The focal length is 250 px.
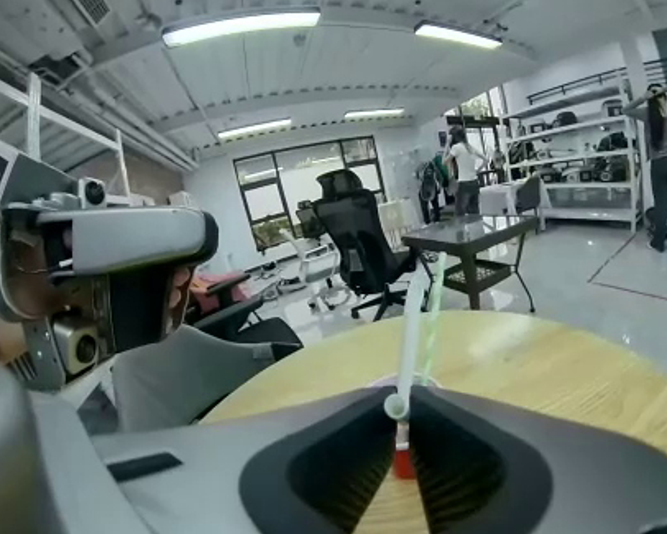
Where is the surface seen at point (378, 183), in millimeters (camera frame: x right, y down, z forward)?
(852, -1688, 4755)

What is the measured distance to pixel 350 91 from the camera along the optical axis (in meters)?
3.333

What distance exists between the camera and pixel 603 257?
1269 mm

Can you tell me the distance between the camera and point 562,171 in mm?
2187

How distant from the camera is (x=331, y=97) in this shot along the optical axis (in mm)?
3320

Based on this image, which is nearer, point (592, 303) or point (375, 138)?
point (592, 303)

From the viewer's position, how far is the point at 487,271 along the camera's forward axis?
1.254m

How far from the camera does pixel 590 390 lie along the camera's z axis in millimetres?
149

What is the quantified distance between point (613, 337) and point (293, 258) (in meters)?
4.892

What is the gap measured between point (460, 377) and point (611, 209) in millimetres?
3714

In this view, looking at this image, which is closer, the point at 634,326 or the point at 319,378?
the point at 319,378

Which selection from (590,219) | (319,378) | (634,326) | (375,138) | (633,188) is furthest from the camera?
(375,138)

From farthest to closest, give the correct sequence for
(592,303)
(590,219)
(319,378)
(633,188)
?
(590,219)
(633,188)
(592,303)
(319,378)

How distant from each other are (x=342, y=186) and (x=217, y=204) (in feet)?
13.413

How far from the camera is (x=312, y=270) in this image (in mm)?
2161

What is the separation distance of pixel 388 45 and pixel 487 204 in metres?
2.291

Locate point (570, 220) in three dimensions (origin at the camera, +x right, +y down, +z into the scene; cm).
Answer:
(312.1, -62.3, 227.4)

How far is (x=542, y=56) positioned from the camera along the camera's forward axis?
6.478 ft

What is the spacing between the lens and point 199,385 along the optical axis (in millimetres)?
618

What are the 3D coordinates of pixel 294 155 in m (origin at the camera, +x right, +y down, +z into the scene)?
(-0.812, -2.117, 4.642)

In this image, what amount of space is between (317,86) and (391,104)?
141.0 cm

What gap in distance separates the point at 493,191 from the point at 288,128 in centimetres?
390.7

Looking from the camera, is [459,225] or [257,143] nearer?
[459,225]
